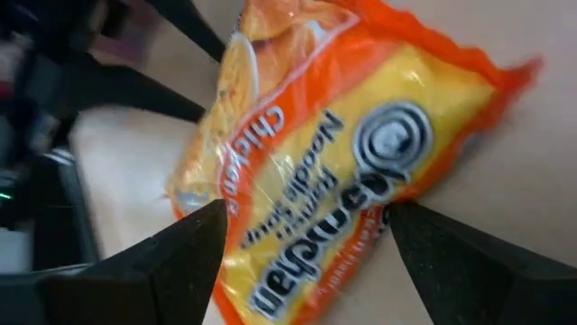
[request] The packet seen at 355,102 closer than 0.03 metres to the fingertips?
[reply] no
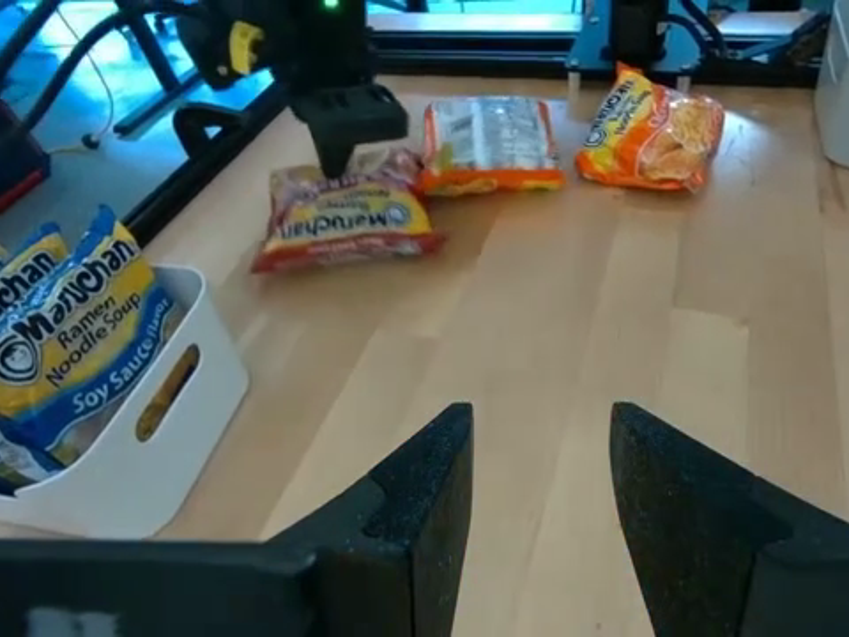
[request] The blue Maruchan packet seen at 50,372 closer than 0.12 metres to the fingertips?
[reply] no
